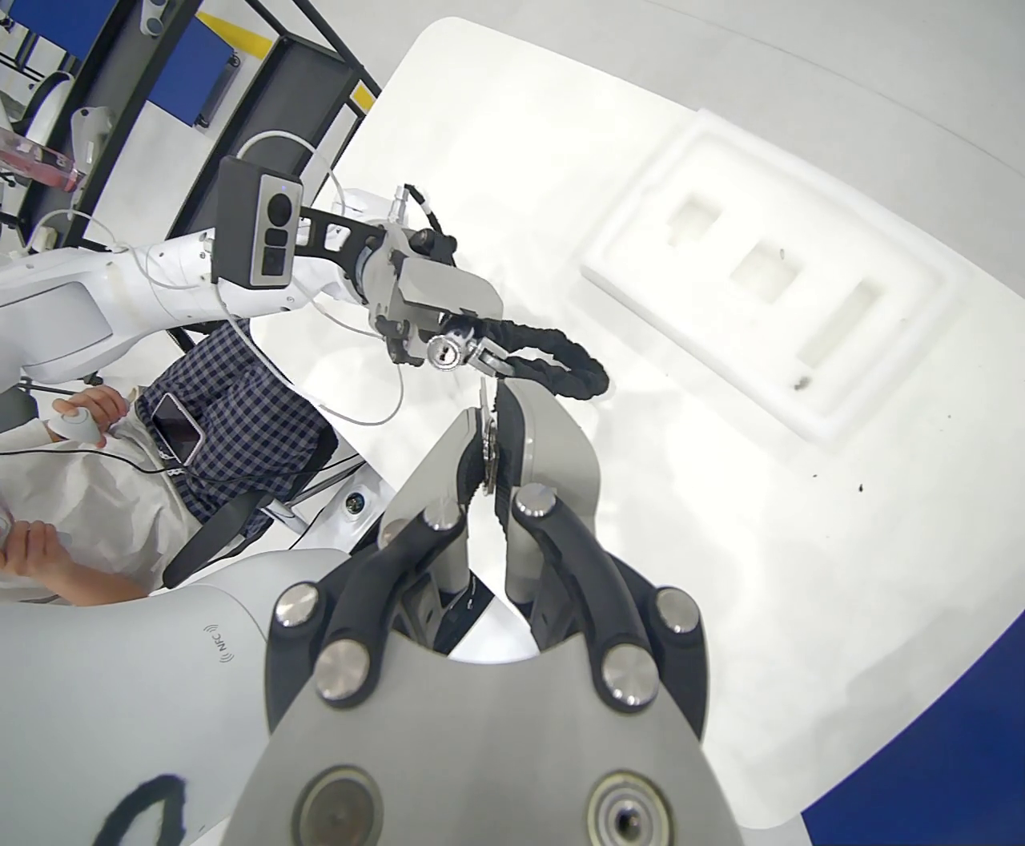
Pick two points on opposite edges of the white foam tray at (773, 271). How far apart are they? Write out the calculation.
Physical size ≈ 22.2 cm
Edge pixels: (706, 364), (839, 182)
Size in pixels = √((839 - 706)² + (364 - 182)²) = 225 px
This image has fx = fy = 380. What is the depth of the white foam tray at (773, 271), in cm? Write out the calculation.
Depth = focal length · physical size / size in pixels = 380 · 22.2 / 225 = 37.5 cm
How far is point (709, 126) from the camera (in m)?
0.387
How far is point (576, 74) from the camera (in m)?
0.470
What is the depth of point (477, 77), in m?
0.517
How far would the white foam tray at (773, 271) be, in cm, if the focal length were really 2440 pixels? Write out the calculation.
Depth = focal length · physical size / size in pixels = 2440 · 22.2 / 225 = 240.7 cm
